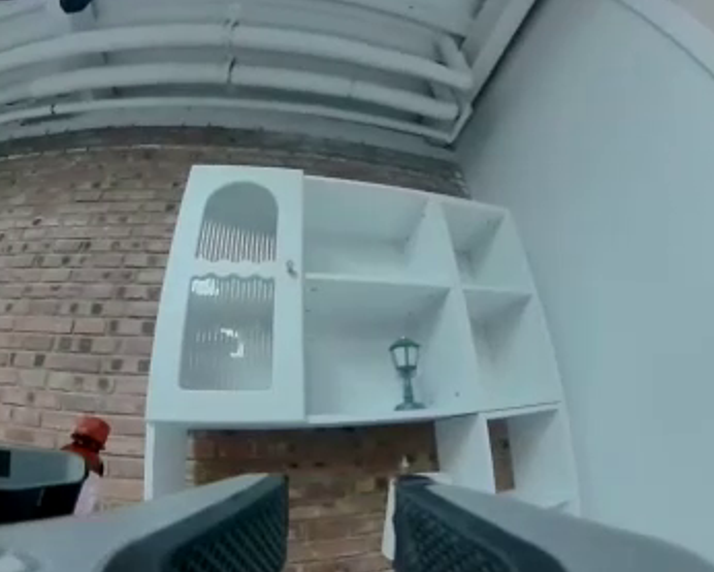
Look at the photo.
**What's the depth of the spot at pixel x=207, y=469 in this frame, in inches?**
27.8 in, roughly.

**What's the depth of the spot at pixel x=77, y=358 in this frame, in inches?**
28.8 in, roughly.

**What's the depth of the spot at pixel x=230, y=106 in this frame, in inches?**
47.9 in, roughly.

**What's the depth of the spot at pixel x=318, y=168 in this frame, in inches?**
53.1 in, roughly.

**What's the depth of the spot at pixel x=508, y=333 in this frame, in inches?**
37.9 in, roughly.

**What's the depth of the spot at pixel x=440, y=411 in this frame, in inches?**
25.4 in, roughly.

